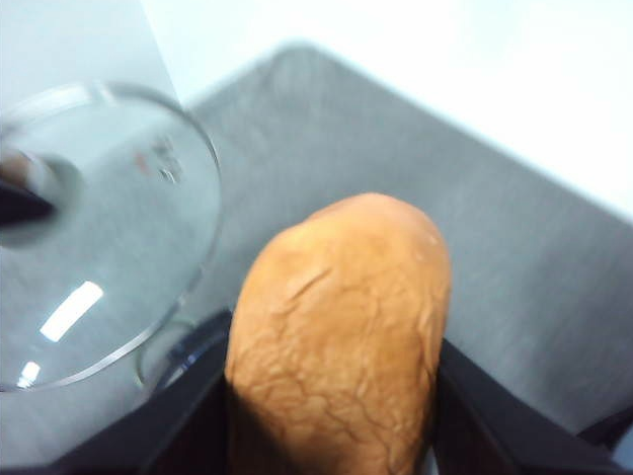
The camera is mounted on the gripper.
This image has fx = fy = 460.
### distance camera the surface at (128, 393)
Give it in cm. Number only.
51.8

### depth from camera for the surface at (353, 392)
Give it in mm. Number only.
82

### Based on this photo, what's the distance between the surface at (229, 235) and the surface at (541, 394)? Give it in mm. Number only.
425

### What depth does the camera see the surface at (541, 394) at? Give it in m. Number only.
0.480

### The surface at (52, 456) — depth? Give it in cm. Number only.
48.6

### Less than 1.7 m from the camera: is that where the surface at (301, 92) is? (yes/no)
Yes.

